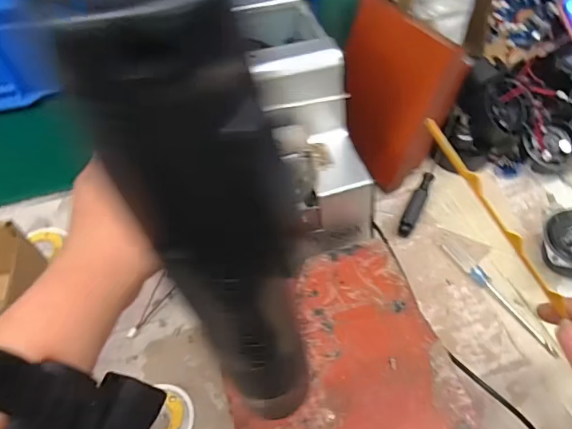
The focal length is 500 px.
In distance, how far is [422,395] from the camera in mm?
282

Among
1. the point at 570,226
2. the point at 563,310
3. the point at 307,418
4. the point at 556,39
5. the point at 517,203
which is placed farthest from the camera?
the point at 556,39

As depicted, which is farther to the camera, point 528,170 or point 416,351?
point 528,170

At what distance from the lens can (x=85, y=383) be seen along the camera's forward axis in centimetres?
24.8

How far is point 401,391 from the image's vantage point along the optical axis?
286 millimetres

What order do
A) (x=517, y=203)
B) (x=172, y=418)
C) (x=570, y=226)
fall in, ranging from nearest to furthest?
(x=172, y=418)
(x=570, y=226)
(x=517, y=203)

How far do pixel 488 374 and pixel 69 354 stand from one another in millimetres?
250

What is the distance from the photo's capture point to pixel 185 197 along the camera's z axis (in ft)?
0.387

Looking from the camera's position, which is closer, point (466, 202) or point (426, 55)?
point (426, 55)

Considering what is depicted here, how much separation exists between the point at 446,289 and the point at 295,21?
0.239 metres

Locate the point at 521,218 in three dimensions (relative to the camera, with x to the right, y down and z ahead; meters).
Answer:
(0.204, 0.004, 0.405)

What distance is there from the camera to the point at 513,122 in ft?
1.377

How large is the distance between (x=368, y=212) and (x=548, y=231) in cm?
14.5

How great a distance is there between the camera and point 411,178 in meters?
0.436

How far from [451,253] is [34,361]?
0.283 m

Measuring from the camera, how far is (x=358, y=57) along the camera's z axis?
41.1 centimetres

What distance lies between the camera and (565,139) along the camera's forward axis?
417mm

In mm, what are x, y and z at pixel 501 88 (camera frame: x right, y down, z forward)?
(190, -111, 413)

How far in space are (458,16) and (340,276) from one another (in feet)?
0.773

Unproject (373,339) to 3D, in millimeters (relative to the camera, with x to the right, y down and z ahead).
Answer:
(56, 78, 308)

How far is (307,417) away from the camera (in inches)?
11.25

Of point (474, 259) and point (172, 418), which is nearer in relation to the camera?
point (172, 418)

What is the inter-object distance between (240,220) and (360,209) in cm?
23.1
